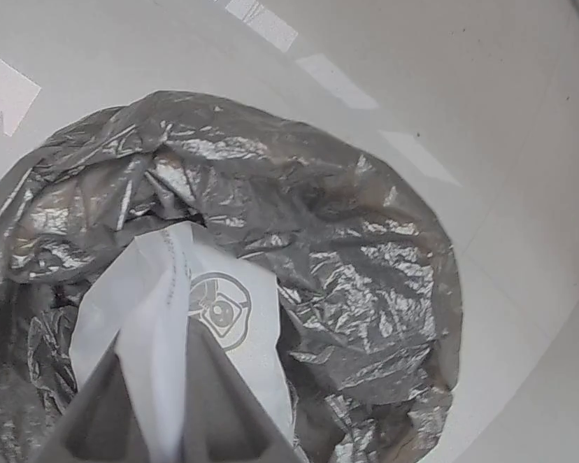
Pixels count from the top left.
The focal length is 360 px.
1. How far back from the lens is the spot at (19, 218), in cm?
7.2
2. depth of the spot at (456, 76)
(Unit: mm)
432
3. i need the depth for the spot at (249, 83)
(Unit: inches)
13.2
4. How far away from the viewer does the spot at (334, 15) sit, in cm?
34.5
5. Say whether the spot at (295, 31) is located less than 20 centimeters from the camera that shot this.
No
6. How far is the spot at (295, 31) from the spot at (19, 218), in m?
0.337
